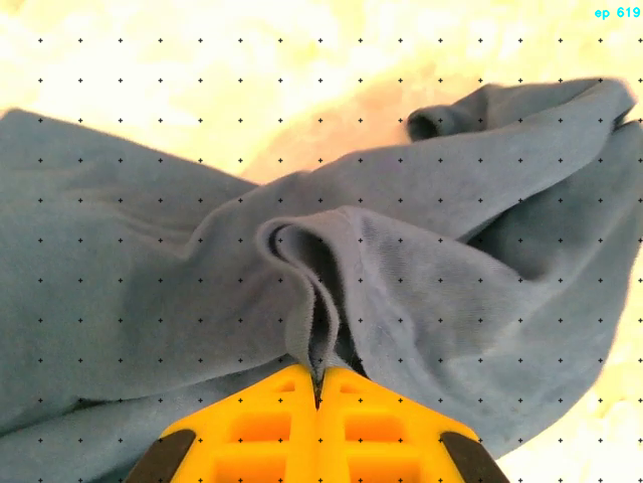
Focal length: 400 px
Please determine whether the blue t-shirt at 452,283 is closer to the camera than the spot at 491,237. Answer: yes
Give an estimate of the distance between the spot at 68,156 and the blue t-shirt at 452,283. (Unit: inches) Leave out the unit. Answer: 6.2
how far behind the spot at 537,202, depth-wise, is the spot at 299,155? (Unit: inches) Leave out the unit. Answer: 1.9
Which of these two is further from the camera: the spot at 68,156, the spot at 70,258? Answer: spot at 68,156
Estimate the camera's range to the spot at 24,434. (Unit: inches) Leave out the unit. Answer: 5.0
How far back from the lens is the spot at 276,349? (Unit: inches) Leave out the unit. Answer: 5.5
